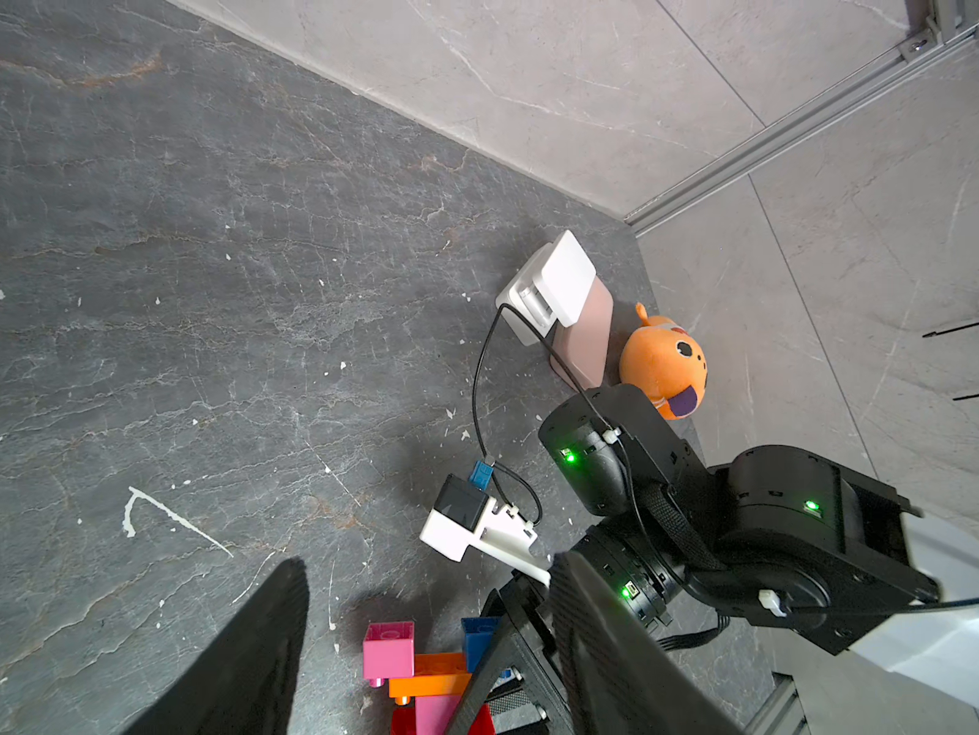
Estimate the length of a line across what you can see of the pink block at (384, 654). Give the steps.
Physical size ≈ 2.9 cm
Endpoints: (363, 654), (413, 654)
Apparent size = 413 − 363 = 50 px
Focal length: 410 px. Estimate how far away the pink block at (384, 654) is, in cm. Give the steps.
Depth = focal length × physical size / apparent size = 410 × 2.9 / 50 = 23.8 cm
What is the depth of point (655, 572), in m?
0.234
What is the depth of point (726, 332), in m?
0.707
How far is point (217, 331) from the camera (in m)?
0.286
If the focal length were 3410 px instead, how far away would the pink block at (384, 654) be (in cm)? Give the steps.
Depth = focal length × physical size / apparent size = 3410 × 2.9 / 50 = 197.8 cm
